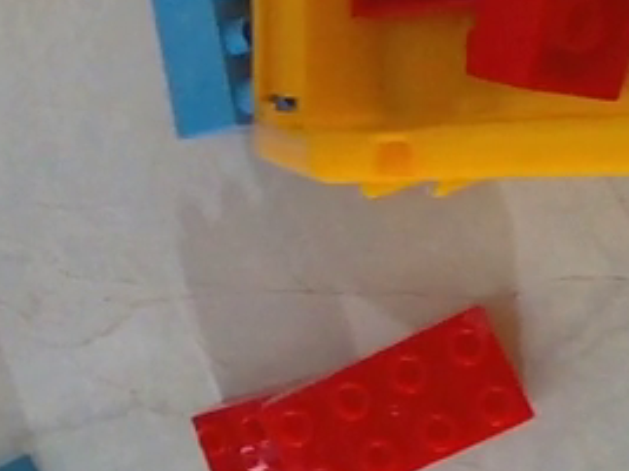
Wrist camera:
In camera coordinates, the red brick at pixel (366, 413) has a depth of 23.5cm.
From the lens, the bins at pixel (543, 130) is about 16.4cm away.
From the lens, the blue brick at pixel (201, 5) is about 24.3cm away.
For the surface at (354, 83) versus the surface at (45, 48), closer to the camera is the surface at (354, 83).
